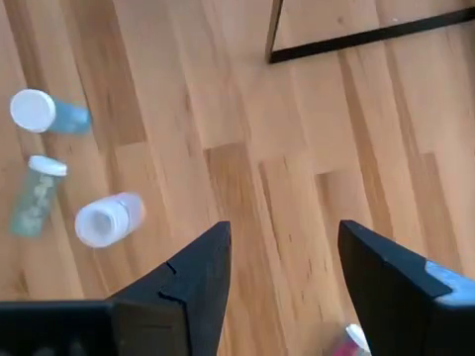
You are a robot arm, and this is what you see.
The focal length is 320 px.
The white cap at (32, 105) left of the jaws?
A: No B: Yes
B: Yes
In the picture, is the white cap at (32, 105) further left or further right than the white bottle at (109, 218)?
A: left B: right
A: left
To be placed on the white cap at (32, 105), does the toppled teal bottle at (47, 169) have to go down or up in the frame?
A: down B: up
B: up
